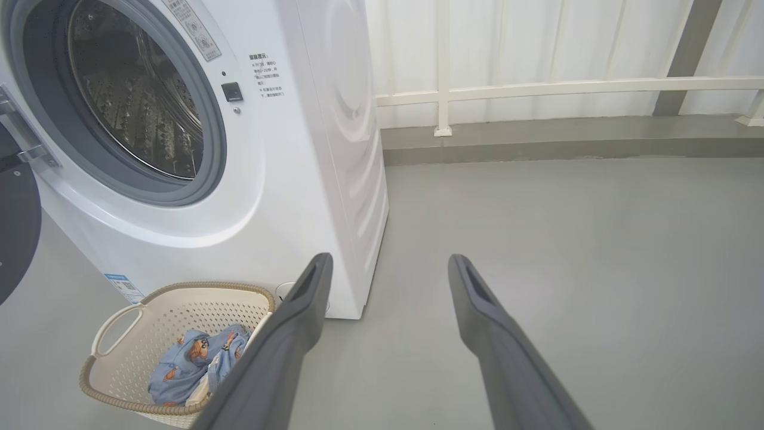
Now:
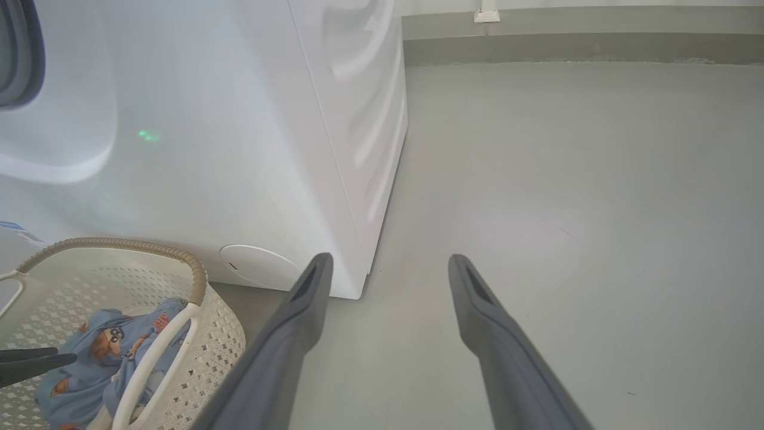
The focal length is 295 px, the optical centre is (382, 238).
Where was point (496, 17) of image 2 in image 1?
[449, 132]
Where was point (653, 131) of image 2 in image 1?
[553, 208]
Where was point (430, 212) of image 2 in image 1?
[405, 266]
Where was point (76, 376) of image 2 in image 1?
[180, 369]
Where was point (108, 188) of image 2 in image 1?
[222, 250]
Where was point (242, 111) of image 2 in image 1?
[314, 215]
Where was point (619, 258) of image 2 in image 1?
[523, 289]
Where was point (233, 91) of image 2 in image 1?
[311, 208]
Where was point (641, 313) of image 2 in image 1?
[535, 320]
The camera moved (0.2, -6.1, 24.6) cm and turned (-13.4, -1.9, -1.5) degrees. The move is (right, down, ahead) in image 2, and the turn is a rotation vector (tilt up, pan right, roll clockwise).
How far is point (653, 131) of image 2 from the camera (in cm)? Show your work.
In image 1: (553, 208)
Lens distortion: too large to triangulate
Depth: about 56.7 cm
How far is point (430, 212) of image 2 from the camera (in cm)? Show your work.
In image 1: (405, 266)
Lens distortion: small
Corrected for the turn = (405, 266) rotated by (13.4, 1.9, 1.5) degrees = (415, 197)
Parallax in x = 415 - 430 = -15 px
Pixels from centre = 415 - 382 = 33 px
Depth = (focal length * move right - pixels from centre * move ahead) / parallax = (295 * 0.2 - 33 * 24.6) / (-15) = (59 - 811.8) / (-15) = -752.8 / (-15) = 50.2 cm
